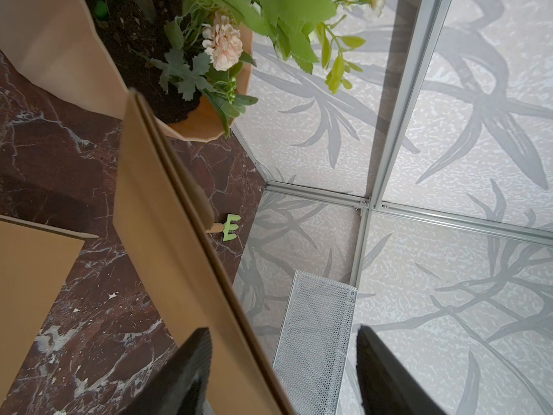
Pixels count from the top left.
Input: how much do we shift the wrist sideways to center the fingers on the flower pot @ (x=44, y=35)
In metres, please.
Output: Left 0.162 m
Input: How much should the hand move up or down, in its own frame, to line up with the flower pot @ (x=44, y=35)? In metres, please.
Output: Up 0.114 m
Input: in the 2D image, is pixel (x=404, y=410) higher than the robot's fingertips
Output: No
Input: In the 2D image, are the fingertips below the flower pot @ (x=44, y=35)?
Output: Yes
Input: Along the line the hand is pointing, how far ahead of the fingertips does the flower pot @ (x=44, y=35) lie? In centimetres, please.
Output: 12.8 cm
